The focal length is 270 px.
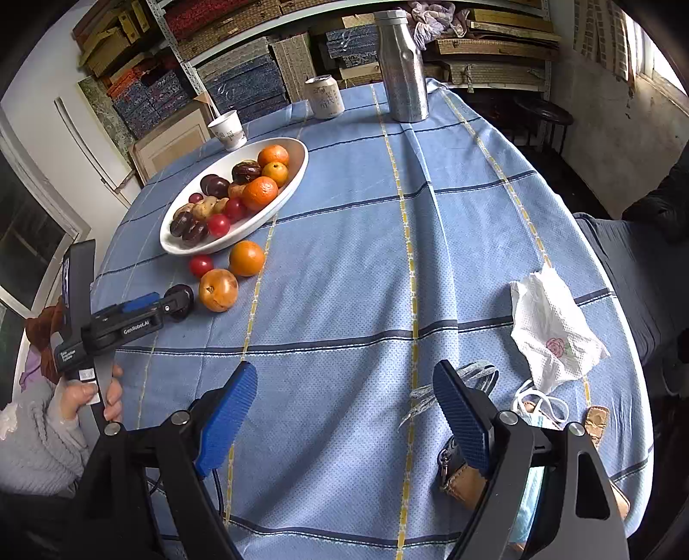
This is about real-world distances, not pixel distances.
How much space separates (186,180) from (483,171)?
1.987ft

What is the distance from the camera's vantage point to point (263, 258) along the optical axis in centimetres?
26.8

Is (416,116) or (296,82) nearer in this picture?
(416,116)

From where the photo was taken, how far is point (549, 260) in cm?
19.5

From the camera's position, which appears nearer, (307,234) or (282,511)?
(282,511)

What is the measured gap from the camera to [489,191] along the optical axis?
0.255 meters

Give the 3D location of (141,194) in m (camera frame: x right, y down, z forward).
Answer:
(-0.601, -0.290, 0.564)

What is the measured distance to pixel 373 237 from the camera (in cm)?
26.4

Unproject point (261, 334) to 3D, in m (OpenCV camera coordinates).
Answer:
(-0.080, 0.038, 0.239)

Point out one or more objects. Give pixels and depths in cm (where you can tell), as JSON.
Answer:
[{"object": "leather pouch", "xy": [461, 478], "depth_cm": 12.6}, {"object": "metal bottle", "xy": [403, 65]}, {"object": "crumpled tissue", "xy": [551, 328], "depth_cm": 16.3}, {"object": "plate", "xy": [181, 246]}]

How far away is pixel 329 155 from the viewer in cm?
36.8

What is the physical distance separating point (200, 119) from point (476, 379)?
1544mm

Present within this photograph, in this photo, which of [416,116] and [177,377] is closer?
[177,377]

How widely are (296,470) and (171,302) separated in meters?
0.207

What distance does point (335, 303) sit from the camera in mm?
236

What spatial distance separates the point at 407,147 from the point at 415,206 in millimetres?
135

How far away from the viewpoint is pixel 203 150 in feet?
1.853

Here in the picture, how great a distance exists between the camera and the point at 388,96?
358 millimetres
